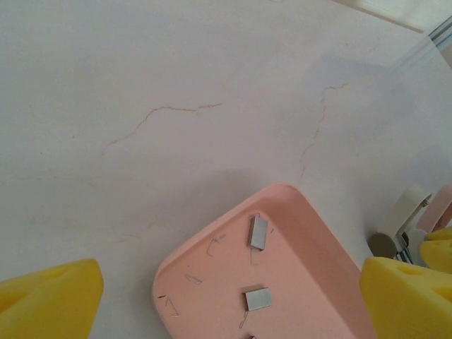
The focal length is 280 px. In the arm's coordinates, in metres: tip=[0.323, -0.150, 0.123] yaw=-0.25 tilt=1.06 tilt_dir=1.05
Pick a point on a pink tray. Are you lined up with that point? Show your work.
Pink tray: pixel (314, 236)
Where the gripper would land if lowered vertically: (160, 302)
Gap right in the image ≈ 0.108 m
Gap up in the image ≈ 0.048 m
Image right, in the arm's axes = (cos(yaw), sin(yaw)) = (cos(-0.25), sin(-0.25)) = (0.969, -0.247)
Image up, in the arm's axes = (-sin(yaw), cos(yaw)) = (0.247, 0.969)
Move = gap right * image right + gap up * image up = 0.108 * (0.969, -0.247) + 0.048 * (0.247, 0.969) = (0.117, 0.020) m
Goal = tip + move = (0.323, -0.150) + (0.117, 0.020) = (0.440, -0.130) m
Distance to move = sqrt(0.117^2 + 0.020^2) = 0.119 m
Lined up (within 0.02 m)? 0.119 >= 0.02, so no
